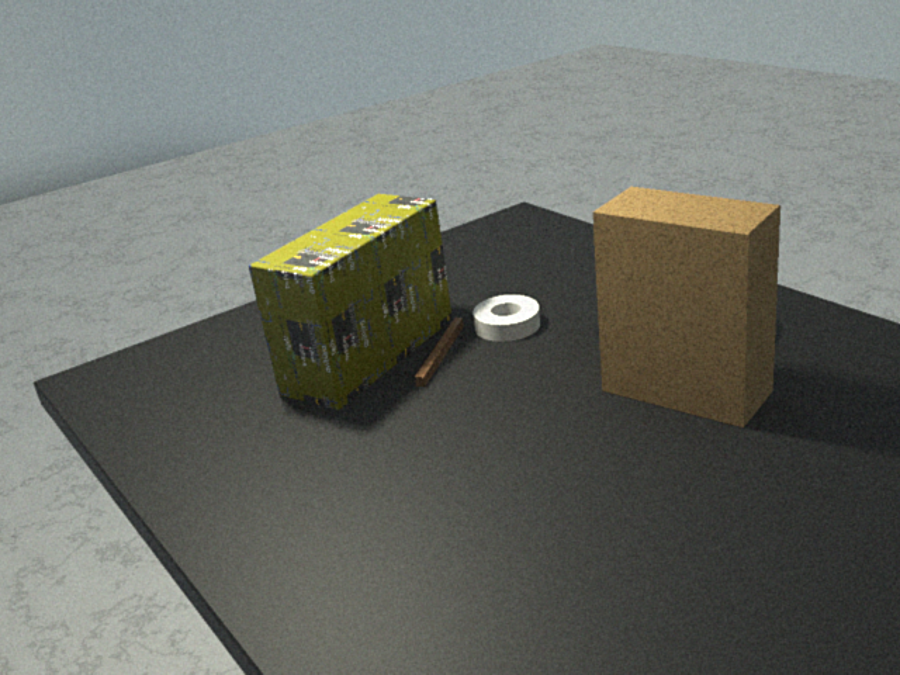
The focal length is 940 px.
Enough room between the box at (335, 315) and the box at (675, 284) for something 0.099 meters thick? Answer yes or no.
Yes.
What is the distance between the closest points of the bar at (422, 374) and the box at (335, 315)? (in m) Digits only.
0.013
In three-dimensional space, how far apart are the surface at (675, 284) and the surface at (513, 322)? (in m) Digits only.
0.228
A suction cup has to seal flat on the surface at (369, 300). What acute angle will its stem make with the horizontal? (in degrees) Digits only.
0
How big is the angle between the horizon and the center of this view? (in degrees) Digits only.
27
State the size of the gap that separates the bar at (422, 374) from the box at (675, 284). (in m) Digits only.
0.165
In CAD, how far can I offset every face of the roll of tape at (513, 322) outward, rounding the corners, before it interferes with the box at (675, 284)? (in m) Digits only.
0.118
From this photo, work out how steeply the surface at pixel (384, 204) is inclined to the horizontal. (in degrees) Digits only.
0
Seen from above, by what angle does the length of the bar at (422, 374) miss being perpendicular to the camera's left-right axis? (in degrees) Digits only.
22
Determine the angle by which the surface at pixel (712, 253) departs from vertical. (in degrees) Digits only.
0
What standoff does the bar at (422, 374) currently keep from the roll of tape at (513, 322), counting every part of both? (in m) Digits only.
0.013
